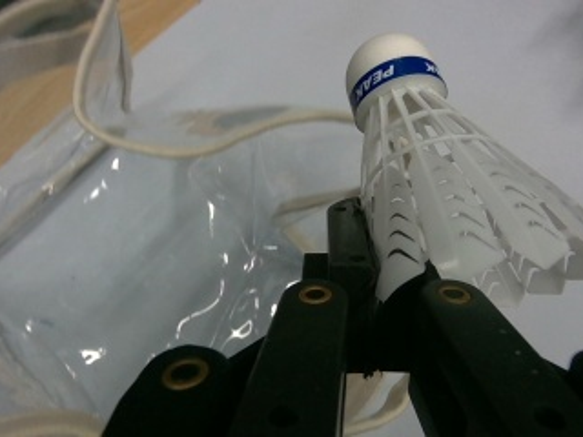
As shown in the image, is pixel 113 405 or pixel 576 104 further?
pixel 576 104

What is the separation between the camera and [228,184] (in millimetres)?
346

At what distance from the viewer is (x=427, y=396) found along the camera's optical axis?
0.07 metres

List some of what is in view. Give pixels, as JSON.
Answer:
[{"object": "white shuttlecock", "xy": [447, 195]}]

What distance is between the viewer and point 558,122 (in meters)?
0.35

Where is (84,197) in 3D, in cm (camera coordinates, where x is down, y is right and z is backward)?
(-1.8, -17.4, -35.0)

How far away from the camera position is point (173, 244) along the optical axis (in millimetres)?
327

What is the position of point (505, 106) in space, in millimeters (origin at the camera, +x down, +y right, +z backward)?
(-107, 205, -361)

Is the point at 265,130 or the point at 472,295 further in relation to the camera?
the point at 265,130

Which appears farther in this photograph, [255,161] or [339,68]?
[339,68]

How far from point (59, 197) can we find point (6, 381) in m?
0.14

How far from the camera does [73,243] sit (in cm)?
33.5

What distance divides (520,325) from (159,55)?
16.10 inches

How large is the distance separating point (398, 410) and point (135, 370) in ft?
0.62

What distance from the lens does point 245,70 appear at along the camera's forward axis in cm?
39.3

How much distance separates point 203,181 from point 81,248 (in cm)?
11.0

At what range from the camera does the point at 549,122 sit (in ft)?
1.15

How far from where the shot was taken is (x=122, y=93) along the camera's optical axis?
0.39 meters
